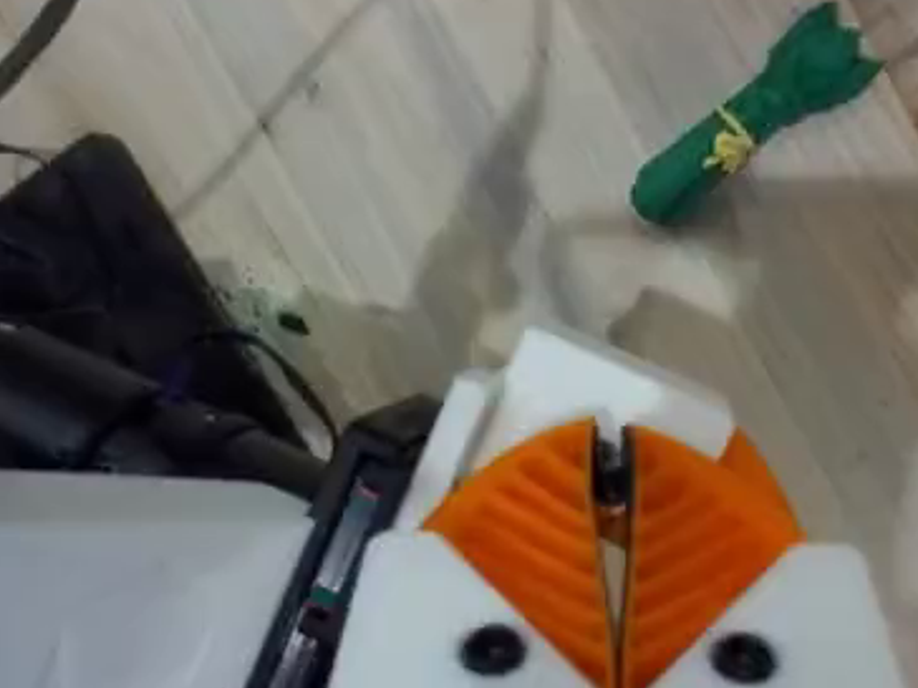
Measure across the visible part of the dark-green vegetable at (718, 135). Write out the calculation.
Real size ≈ 9.7 cm
Opposite edges: (632, 198), (858, 34)
Size in the image = √((858 − 632)² + (198 − 34)²) = 279 px
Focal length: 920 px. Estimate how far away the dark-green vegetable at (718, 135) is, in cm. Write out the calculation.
Distance from the camera = focal length × real size ÷ size in the image = 920 × 9.7 ÷ 279 = 32.0 cm
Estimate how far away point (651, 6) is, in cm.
35.3
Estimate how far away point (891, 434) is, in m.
0.368
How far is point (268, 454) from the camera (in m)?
0.230
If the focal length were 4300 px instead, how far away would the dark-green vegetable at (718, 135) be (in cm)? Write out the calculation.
Distance from the camera = focal length × real size ÷ size in the image = 4300 × 9.7 ÷ 279 = 149.5 cm
